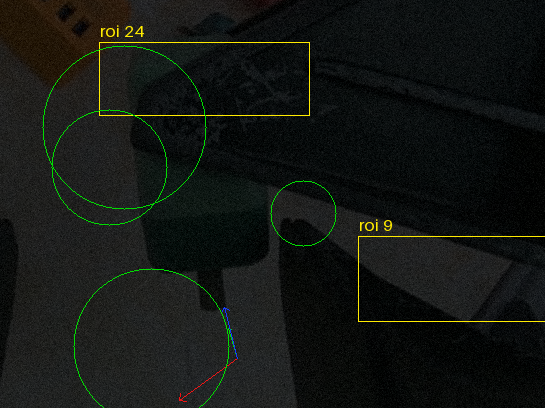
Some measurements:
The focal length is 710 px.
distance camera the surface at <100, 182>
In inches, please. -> 12.7
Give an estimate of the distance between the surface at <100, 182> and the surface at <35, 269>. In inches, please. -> 2.2
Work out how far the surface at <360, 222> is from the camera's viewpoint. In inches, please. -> 18.3
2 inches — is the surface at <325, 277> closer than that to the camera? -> nope
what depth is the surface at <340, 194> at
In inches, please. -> 5.3
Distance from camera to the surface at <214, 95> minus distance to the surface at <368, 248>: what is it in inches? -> -13.0
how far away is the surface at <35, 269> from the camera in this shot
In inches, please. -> 11.1
